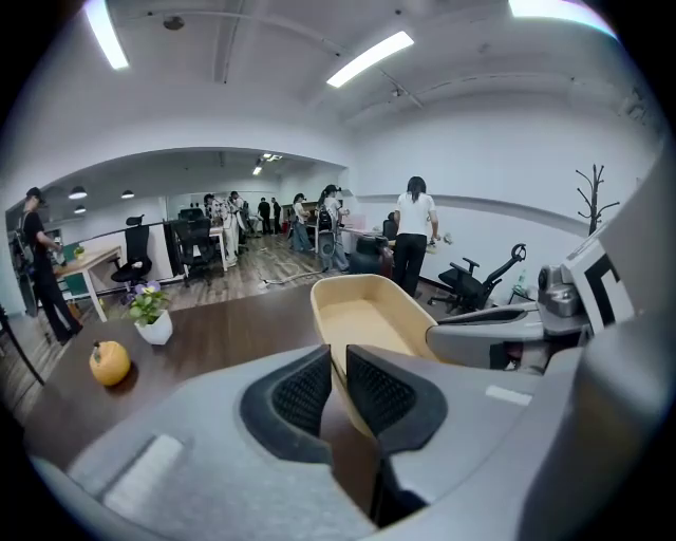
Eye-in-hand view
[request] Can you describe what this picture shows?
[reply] A wide fisheye view from a robot's gripper shows a dark table with a tan tray, a small potted plant and a yellow-orange fruit-like object, with several people and office chairs in the room behind.
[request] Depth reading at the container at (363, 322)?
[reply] Approximately 0.6 feet
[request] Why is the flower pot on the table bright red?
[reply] It isn't red; the pot is white.
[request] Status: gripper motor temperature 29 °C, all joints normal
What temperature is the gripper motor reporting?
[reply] The gripper motor is reporting 29 °C.
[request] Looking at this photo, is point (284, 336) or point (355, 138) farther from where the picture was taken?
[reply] Point (355, 138)
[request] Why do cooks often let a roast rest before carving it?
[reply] Resting helps the meat hold on to its juices when it is cut.
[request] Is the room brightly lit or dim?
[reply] It is fairly bright, lit by long white lights on the ceiling.
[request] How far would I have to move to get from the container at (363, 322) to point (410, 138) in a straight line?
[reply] Approximately 10.4 feet
